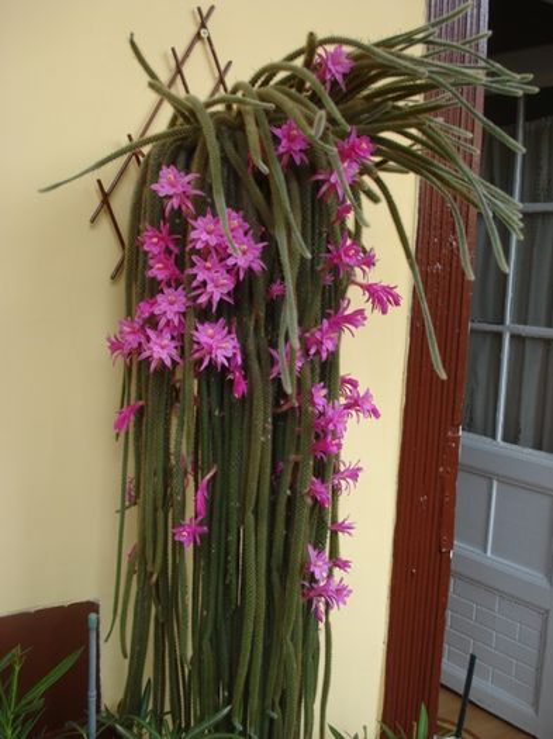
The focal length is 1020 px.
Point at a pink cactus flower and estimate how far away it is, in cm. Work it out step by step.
Position in the image: (176, 189)
Edges: (162, 166), (192, 214)
Apparent span = √((192 − 162)² + (214 − 166)²) = 57 px
Actual span ≈ 10.5 cm
Depth = focal length × actual span / apparent span = 1020 × 10.5 / 57 = 187.9 cm
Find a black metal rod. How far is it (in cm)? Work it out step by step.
Position in the image: (465, 697)
Edges: (458, 738), (473, 655)
Apparent span = √((473 − 458)² + (738 − 655)²) = 84 px
Actual span ≈ 19.9 cm
Depth = focal length × actual span / apparent span = 1020 × 19.9 / 84 = 241.6 cm
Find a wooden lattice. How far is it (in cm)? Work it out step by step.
Position in the image: (138, 155)
Edges: (113, 279), (214, 6)
Apparent span = √((214 − 113)² + (279 − 6)²) = 291 px
Actual span ≈ 65.2 cm
Depth = focal length × actual span / apparent span = 1020 × 65.2 / 291 = 228.5 cm
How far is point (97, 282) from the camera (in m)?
2.28
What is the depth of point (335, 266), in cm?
200.3
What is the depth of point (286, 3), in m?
2.41
